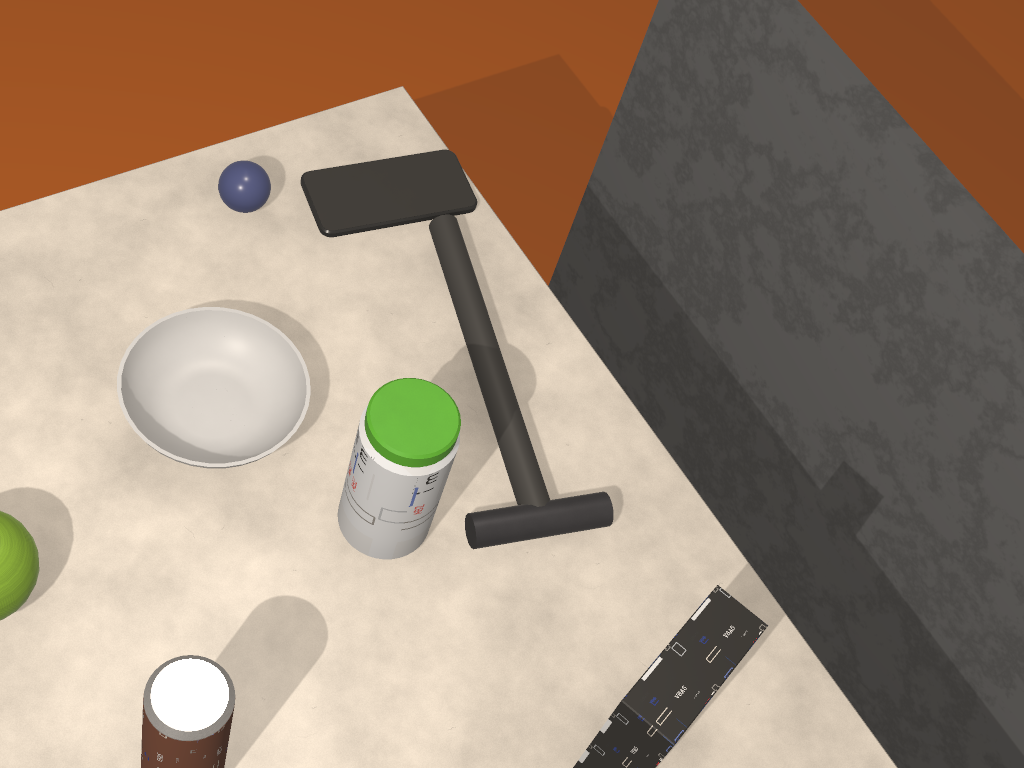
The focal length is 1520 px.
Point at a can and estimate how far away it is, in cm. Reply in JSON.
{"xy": [187, 714], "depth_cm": 88.5}
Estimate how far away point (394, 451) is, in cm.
99.5
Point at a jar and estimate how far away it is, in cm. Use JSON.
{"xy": [398, 467], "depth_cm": 100.8}
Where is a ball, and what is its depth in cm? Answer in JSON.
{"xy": [244, 186], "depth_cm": 123.0}
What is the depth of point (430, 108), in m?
2.208
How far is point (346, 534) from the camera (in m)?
1.107
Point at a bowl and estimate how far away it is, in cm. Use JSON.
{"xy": [213, 387], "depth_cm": 116.1}
